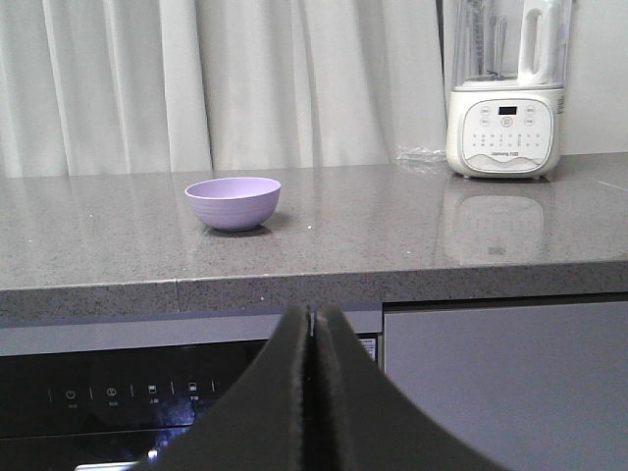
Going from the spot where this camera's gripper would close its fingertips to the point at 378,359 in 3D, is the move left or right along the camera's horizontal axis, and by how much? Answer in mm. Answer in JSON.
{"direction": "right", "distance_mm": 77}

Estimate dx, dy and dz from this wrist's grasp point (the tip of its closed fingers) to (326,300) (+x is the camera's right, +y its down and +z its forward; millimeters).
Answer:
(14, 58, 412)

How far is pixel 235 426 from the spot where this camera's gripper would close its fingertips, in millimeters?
53

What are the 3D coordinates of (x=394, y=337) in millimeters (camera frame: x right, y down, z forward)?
(95, 136, 568)

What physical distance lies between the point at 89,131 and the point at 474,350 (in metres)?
0.931

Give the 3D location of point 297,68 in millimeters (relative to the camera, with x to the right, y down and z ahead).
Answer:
(-34, -341, 1092)

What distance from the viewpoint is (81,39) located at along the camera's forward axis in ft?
3.416

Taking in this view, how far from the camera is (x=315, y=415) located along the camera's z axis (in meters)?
0.105

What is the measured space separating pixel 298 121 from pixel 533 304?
70.1 centimetres

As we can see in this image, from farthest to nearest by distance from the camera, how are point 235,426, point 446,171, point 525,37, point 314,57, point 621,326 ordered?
point 314,57 > point 446,171 > point 525,37 > point 621,326 > point 235,426

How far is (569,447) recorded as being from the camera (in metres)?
0.630

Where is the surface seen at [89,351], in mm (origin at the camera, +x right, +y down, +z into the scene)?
(-253, 149, 557)

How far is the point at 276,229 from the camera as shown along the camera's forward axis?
67.8cm

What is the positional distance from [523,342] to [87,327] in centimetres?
49.9

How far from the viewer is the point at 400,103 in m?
1.130

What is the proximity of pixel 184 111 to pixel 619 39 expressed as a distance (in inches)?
38.37

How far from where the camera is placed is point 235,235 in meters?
0.652

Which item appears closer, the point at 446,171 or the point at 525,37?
the point at 525,37

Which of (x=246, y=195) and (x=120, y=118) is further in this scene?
(x=120, y=118)

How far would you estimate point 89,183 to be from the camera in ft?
3.377

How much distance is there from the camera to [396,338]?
56.9cm

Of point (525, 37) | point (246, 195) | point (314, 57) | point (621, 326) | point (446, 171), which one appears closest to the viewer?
point (621, 326)

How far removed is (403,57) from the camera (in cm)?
109.9

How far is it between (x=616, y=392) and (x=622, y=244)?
0.189 m

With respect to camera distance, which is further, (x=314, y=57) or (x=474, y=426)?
(x=314, y=57)

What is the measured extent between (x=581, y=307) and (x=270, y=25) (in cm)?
82.4

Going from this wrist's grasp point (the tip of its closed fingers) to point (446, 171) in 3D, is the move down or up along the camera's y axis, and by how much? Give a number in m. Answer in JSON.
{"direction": "up", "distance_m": 0.132}
